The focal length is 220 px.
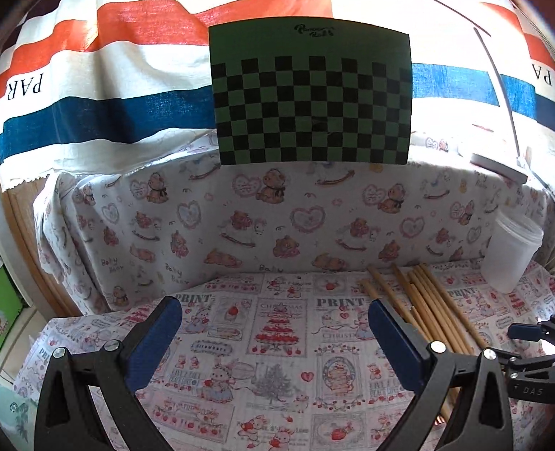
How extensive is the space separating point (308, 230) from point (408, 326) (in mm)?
174

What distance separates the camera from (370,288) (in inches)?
9.18

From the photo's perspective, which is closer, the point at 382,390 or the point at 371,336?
the point at 382,390

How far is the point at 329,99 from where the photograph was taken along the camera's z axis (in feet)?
0.507

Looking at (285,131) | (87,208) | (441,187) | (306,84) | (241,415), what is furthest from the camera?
(87,208)

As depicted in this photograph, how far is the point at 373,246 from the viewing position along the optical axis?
0.249 metres

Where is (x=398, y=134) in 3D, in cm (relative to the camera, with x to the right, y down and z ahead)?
(10.8, -8.3, 16.5)

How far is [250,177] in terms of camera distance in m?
0.214

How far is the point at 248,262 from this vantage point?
0.864ft

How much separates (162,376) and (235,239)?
0.551 ft

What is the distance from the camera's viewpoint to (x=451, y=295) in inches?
8.08

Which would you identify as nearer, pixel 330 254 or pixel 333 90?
pixel 333 90

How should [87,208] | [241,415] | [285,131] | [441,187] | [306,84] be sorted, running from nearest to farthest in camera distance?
[241,415]
[306,84]
[285,131]
[441,187]
[87,208]

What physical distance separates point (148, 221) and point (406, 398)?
330 mm

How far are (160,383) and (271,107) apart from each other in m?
0.258

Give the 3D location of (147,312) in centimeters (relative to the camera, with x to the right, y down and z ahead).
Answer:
(-16.3, 10.8, 22.6)

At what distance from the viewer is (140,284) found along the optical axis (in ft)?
0.983

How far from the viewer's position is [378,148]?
0.570 ft

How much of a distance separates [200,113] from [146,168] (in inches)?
3.64

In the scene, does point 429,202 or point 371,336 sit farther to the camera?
point 429,202

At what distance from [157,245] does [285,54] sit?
0.261 m

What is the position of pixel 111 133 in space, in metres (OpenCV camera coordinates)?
(-0.202, -0.117, 0.198)

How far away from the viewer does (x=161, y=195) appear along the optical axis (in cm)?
22.6
